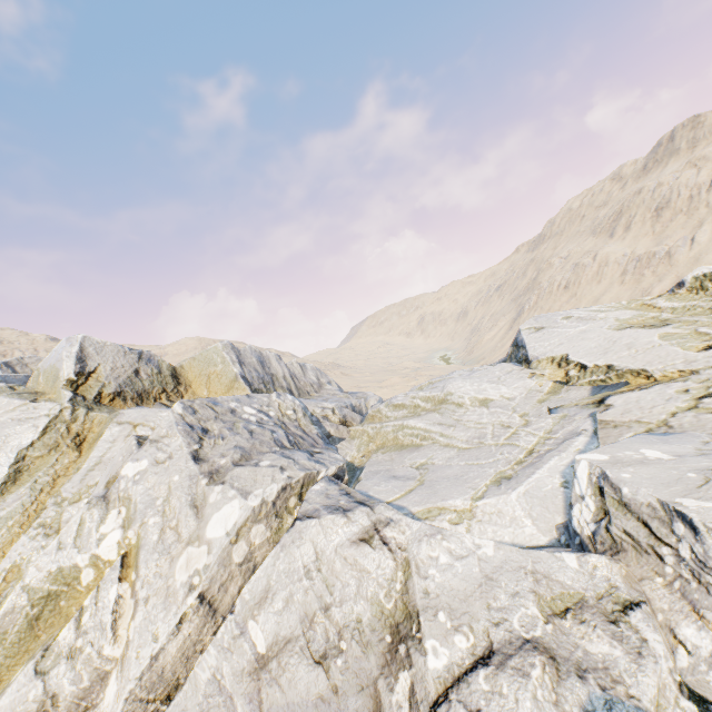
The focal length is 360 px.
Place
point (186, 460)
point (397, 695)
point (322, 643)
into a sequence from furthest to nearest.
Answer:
1. point (186, 460)
2. point (322, 643)
3. point (397, 695)

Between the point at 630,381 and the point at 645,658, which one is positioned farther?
the point at 630,381

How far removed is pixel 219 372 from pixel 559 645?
17902 millimetres

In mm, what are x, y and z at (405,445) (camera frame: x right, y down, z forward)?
(1777, 3215, 12781)

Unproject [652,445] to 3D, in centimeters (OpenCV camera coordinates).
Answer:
(465, 140, 558)

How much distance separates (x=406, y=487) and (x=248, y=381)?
11.9m

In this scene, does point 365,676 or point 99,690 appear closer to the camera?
point 365,676

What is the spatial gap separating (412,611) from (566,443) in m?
5.58

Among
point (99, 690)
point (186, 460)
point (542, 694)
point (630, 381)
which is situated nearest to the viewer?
point (542, 694)

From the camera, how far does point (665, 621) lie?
13.6 feet

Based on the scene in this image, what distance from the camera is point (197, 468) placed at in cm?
802

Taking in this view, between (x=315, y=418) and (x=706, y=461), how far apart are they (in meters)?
13.5

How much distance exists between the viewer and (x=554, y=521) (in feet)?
22.4

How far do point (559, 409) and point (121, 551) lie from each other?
10.9 metres

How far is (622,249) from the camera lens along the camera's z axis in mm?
62625

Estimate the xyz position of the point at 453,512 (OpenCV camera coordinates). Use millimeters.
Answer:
(2094, 3362, 7656)

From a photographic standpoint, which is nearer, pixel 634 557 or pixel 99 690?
pixel 634 557

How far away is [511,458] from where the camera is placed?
8766 mm

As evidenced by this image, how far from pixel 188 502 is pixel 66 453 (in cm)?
990

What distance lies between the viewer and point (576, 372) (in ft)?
36.4

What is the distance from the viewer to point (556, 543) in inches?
260

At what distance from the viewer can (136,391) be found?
16.7 metres

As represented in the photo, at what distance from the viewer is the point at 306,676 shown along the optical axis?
4.77 metres
